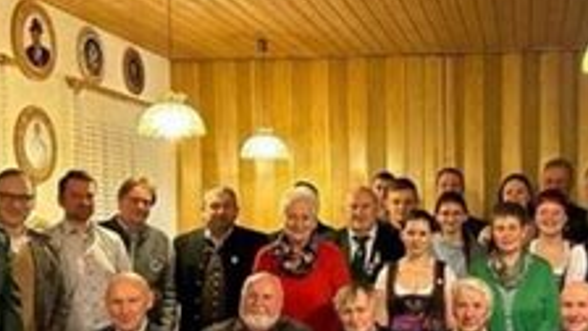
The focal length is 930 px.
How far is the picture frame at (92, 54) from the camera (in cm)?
575.8
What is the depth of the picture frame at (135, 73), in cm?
644.1
